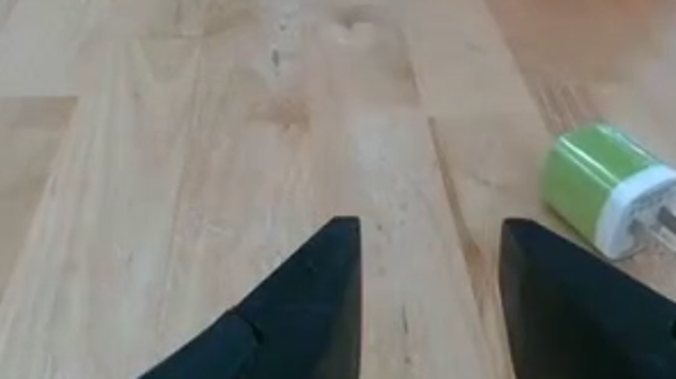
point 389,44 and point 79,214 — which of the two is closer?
point 79,214

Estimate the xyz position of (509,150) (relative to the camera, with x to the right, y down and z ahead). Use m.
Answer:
(0.064, -0.015, 0.278)

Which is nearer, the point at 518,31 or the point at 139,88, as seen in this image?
the point at 139,88

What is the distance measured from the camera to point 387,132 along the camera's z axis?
28.6 centimetres

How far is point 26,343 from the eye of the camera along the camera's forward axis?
21.0cm

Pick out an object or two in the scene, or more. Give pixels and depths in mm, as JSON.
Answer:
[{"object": "green plug", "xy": [612, 184], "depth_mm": 224}]

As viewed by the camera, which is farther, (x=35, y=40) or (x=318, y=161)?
(x=35, y=40)

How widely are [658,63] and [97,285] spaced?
25.5cm

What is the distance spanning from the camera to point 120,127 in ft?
0.929

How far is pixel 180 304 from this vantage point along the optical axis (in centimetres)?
22.1

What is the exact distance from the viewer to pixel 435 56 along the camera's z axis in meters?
0.328

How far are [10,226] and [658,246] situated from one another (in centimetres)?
20.9

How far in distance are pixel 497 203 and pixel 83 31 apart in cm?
20.5

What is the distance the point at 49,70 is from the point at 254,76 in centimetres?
8.6

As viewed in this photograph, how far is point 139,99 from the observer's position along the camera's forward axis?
0.298 meters

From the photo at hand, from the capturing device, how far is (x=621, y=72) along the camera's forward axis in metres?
0.322

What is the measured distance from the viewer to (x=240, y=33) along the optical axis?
0.340 m

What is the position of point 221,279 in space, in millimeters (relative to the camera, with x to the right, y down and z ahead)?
(-35, 26, 229)
